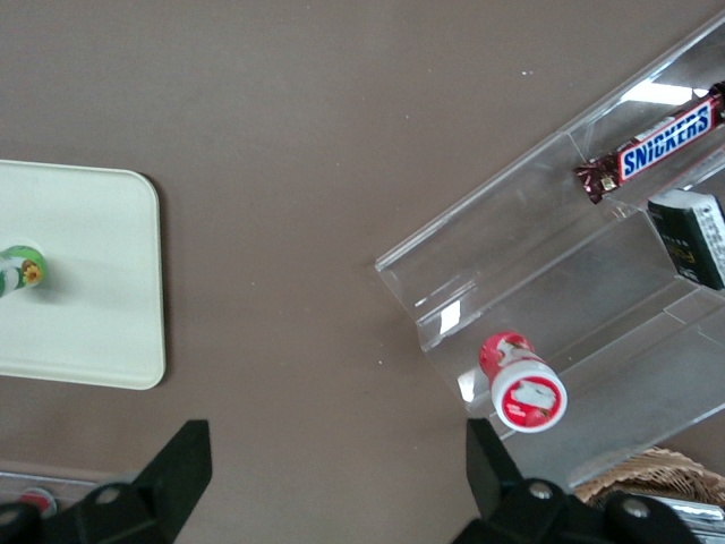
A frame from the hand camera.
What distance separates the tray at [102, 283] from the camera?
Answer:
52 cm
What distance is the gum at [19, 272] from the camera at?
Answer:
48 cm
The spot at [410, 328] is how far from the camera?
Answer:
51 cm
Would you say the spot at [356, 269] lies more than 90 cm from where the camera is? (yes/no)
Answer:
no
